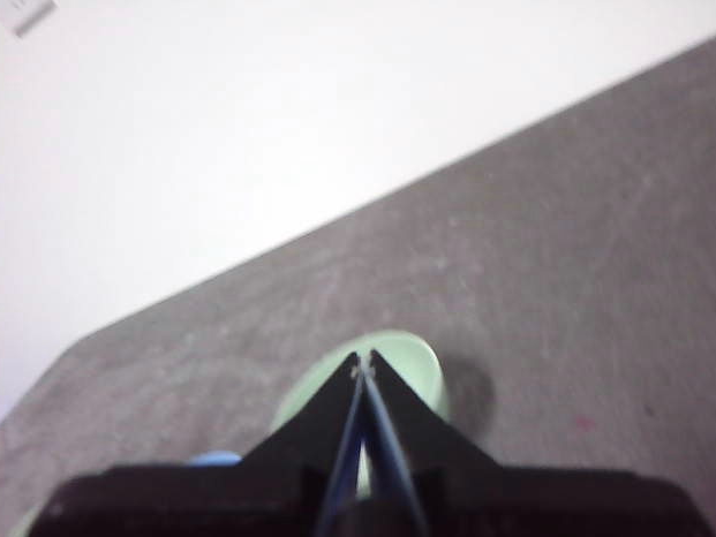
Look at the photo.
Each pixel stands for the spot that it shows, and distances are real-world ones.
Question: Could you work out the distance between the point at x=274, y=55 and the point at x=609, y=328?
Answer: 592mm.

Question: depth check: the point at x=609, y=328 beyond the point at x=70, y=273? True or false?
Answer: False.

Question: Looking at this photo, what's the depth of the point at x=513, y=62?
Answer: 708mm.

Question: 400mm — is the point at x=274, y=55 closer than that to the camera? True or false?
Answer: False.

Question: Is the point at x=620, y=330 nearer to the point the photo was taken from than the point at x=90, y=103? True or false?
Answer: True.

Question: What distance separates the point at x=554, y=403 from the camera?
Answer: 346mm.

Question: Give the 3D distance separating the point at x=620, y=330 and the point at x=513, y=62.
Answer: 473mm.

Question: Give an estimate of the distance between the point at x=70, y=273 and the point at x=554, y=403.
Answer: 925mm.

